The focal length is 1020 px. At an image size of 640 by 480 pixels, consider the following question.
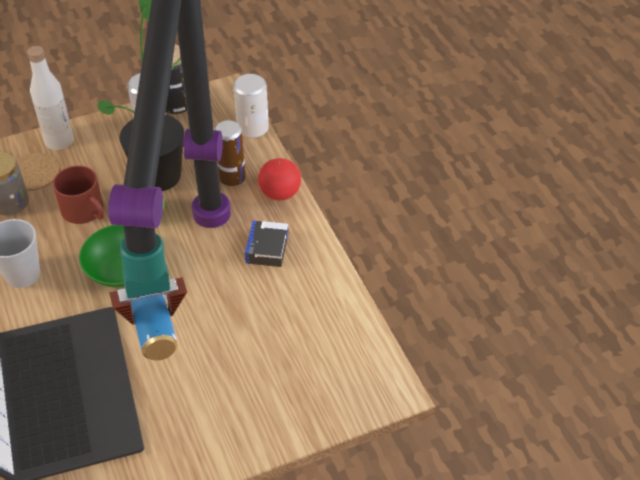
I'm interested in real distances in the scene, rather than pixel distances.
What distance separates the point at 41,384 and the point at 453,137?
206.3cm

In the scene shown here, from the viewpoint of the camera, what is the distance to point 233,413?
65.99 inches

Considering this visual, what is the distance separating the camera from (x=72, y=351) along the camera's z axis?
1.74 meters

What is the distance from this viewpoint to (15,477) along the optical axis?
5.194ft

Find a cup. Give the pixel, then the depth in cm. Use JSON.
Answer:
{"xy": [22, 263], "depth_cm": 179.6}

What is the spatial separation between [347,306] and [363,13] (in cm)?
231.8

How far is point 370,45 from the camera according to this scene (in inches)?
148.98

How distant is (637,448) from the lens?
8.746ft

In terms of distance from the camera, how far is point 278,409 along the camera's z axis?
5.514 ft

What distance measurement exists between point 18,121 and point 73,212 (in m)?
1.73

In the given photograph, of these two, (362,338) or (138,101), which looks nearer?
(138,101)

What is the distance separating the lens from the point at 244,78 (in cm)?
204.9

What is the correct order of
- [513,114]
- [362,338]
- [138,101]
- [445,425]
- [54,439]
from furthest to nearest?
[513,114]
[445,425]
[362,338]
[54,439]
[138,101]

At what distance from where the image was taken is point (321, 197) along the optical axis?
3271 mm

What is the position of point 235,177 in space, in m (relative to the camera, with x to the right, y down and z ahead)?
(-0.166, -0.123, 1.998)

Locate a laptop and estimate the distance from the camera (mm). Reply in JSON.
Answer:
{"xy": [65, 397], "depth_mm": 1684}

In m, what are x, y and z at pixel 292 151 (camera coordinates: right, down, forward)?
(-0.092, -0.296, 3.412)

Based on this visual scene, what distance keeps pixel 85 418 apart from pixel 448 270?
1.62 meters

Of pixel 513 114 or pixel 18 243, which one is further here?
pixel 513 114
